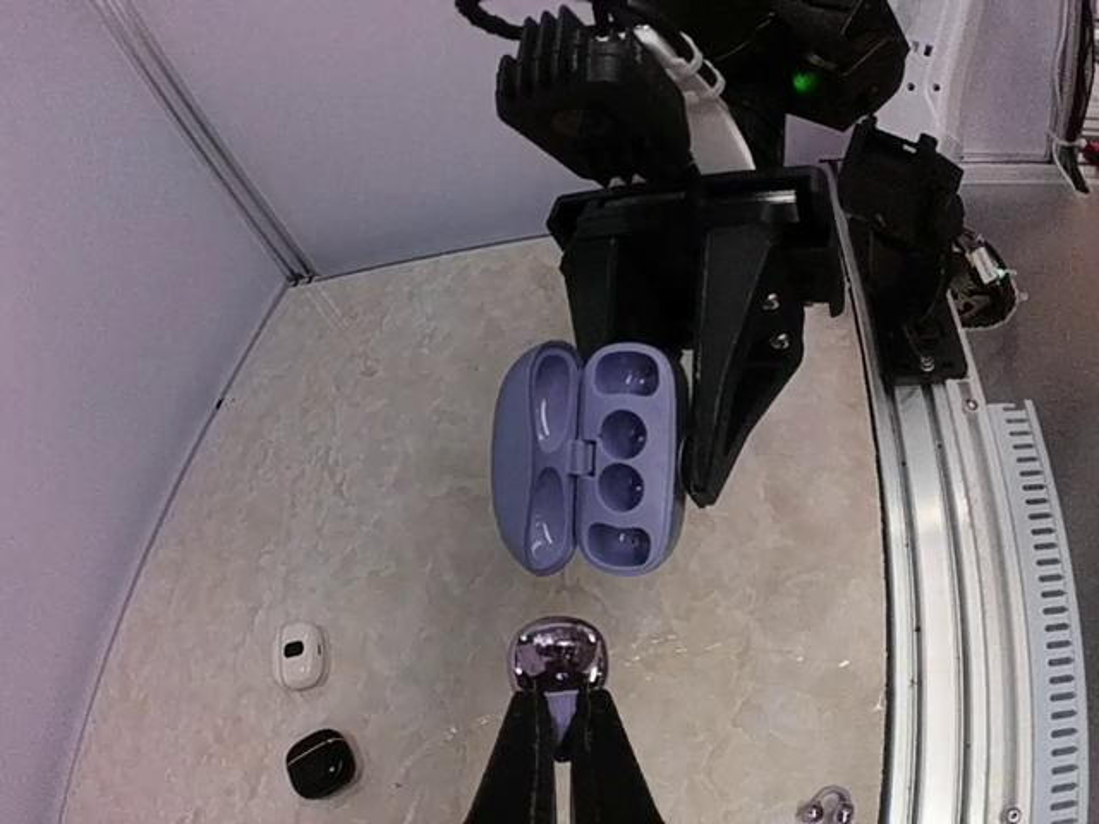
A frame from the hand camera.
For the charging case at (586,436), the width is 1.9 in.
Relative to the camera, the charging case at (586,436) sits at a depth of 6.4 in.
